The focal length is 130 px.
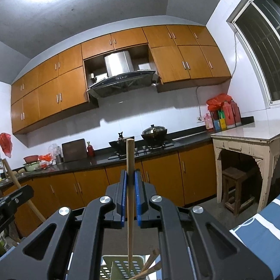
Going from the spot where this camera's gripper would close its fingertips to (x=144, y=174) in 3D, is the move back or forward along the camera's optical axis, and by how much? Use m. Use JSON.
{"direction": "forward", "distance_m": 1.165}

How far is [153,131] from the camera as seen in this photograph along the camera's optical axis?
1.454 metres

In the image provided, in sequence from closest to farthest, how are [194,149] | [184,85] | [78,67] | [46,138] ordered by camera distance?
[194,149] < [78,67] < [184,85] < [46,138]

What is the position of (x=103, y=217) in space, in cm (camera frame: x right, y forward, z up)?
(-2.0, 6.5, -4.5)

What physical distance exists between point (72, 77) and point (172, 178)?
1715 mm

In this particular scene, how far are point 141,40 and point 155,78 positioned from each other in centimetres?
57.5

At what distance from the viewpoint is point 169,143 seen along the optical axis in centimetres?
149.0

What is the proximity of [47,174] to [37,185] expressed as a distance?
0.323 meters

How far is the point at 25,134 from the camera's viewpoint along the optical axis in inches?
72.71

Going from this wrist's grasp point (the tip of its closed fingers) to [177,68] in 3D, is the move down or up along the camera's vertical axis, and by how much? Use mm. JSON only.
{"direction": "up", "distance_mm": 914}

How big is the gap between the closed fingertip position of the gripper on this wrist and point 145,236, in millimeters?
1263

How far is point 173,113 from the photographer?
181.6 cm

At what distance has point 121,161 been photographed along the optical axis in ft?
4.208

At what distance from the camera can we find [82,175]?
50.91 inches

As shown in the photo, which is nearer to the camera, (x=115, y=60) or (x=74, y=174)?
(x=74, y=174)

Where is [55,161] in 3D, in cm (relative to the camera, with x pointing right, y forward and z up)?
(-133.3, 177.6, -35.0)

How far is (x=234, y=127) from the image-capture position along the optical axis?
142.6cm

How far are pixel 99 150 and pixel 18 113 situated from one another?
5.159ft

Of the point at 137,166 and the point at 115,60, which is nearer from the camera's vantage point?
the point at 137,166

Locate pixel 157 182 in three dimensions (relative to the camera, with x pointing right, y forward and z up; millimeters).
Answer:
(182, 1298, -431)

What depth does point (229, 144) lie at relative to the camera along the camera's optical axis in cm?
91.4

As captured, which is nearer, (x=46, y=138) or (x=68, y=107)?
(x=68, y=107)

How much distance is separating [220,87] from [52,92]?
255.0 cm

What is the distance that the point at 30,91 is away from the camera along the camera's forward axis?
4.751ft

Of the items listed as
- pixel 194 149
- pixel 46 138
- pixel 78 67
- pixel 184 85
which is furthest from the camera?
pixel 46 138

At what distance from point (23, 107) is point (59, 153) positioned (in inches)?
40.57

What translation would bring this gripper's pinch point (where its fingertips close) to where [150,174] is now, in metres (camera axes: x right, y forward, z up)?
(0.118, 1.163, -0.300)
